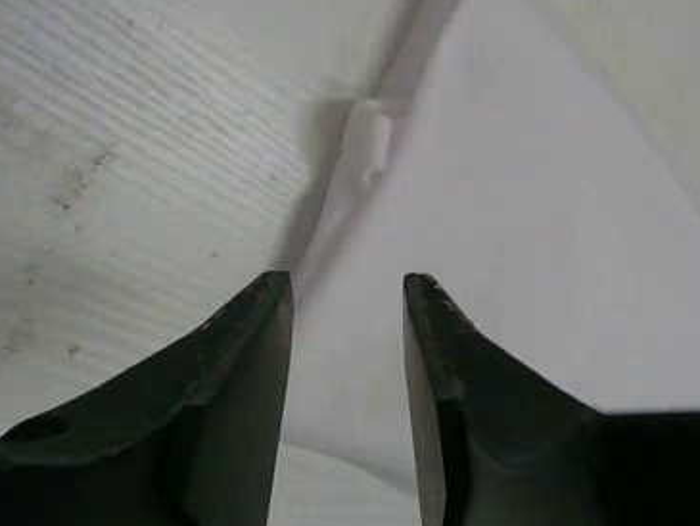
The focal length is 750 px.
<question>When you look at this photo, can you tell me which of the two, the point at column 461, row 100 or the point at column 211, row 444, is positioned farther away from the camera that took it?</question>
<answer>I think the point at column 461, row 100.</answer>
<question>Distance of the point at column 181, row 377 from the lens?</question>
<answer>Roughly 94 mm.</answer>
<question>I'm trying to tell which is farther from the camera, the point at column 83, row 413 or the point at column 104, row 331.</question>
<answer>That's the point at column 104, row 331.</answer>
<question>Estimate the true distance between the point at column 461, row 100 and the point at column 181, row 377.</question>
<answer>Just about 184 mm.</answer>
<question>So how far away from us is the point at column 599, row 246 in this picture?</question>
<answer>Roughly 322 mm.</answer>
